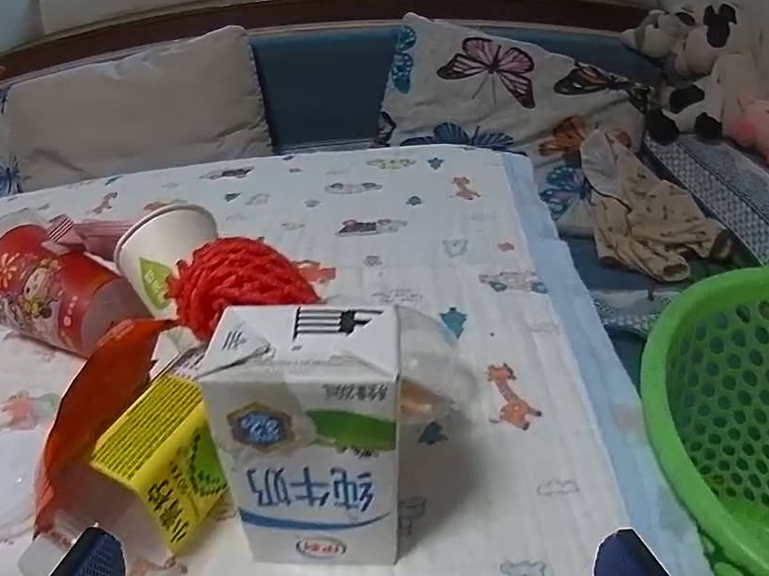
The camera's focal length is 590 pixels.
Prompt: Planning a pinch grasp on the white milk carton: how wide is it?
Response: 0.062 m.

Prompt: How far does the white milk carton lie from the point of view of this shot?
Response: 0.179 m.

